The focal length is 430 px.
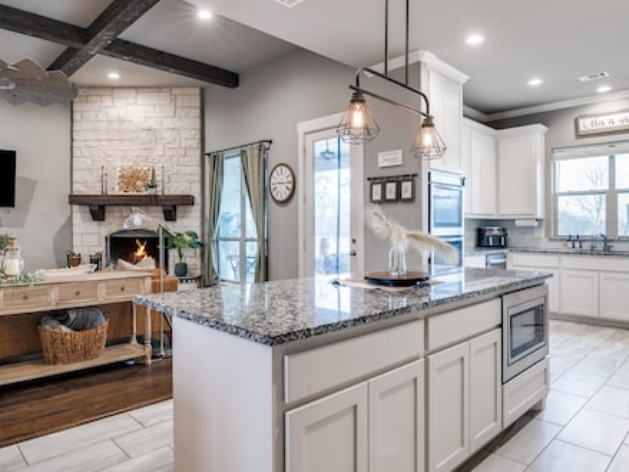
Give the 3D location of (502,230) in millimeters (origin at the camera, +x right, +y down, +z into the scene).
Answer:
(2588, -82, 5847)

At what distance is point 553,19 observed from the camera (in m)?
3.23

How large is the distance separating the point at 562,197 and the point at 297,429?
5.60 meters

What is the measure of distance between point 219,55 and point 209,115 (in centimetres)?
120

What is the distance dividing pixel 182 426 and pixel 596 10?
3.79 metres

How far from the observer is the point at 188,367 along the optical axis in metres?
1.61

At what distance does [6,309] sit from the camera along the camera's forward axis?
311cm

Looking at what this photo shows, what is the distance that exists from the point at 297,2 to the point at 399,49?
1121mm

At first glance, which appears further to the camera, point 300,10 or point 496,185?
point 496,185

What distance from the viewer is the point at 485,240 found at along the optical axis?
232 inches

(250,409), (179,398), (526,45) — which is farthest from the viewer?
(526,45)

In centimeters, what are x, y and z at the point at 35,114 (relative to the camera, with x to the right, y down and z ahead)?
(-390, -171, 616)

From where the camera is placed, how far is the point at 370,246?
4137mm

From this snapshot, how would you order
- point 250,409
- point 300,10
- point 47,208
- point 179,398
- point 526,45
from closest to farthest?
point 250,409
point 179,398
point 300,10
point 526,45
point 47,208

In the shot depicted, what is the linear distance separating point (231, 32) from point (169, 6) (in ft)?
2.32

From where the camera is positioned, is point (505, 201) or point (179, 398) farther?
point (505, 201)

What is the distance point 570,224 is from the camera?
5575 millimetres

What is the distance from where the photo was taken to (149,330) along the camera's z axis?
12.2 feet

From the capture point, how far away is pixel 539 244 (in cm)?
577

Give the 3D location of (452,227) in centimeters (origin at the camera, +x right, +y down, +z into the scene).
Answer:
(137, -9, 423)

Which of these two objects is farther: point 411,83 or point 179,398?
point 411,83

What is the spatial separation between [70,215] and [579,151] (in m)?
7.03

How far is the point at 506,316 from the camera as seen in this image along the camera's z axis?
2.24 meters
